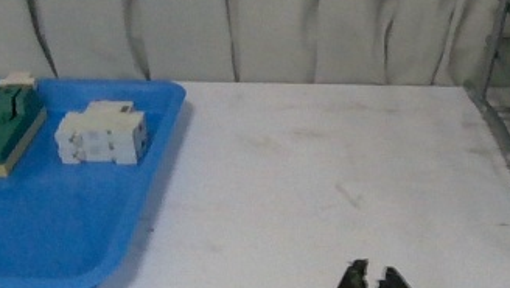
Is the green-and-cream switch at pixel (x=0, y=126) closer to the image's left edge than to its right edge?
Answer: Yes
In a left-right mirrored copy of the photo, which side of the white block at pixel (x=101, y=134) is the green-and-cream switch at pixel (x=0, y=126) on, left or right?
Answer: Right
